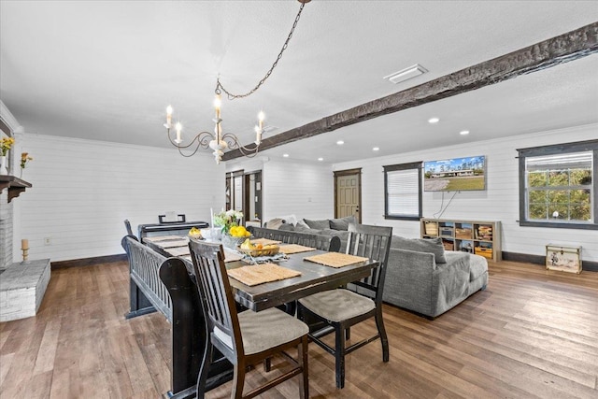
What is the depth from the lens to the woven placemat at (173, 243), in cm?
285.0
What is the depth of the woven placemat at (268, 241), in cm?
290.0
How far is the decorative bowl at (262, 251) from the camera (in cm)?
217.8
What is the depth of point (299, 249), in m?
2.570
